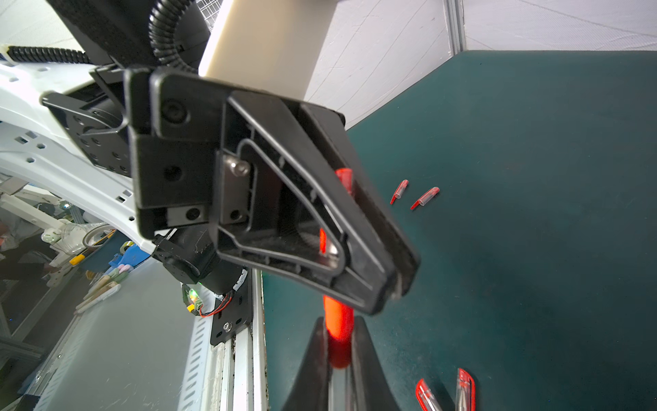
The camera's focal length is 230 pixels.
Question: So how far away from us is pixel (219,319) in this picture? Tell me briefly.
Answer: 36.6cm, roughly.

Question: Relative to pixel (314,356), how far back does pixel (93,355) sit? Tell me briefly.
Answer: Something like 39.4cm.

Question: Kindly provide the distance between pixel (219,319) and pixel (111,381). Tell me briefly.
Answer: Around 23.2cm.

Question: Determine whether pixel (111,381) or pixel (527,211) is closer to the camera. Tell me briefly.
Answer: Closer: pixel (527,211)

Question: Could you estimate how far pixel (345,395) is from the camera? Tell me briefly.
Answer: Around 6.0cm.

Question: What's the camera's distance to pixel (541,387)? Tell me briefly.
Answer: Depth: 18.3cm.

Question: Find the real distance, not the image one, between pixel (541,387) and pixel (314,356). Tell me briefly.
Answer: Close to 22.3cm.

